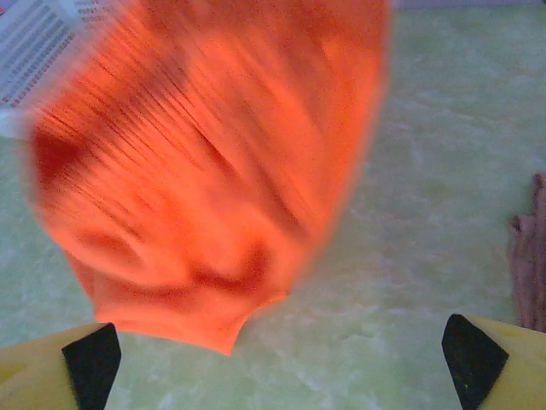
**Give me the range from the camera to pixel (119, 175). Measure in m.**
0.185 metres

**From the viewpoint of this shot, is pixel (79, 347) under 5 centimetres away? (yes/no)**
No

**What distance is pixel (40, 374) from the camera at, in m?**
0.066 metres

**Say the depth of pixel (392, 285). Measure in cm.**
30.8 centimetres

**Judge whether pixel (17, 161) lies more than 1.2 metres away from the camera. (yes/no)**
No

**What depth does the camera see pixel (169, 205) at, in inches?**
7.5 inches

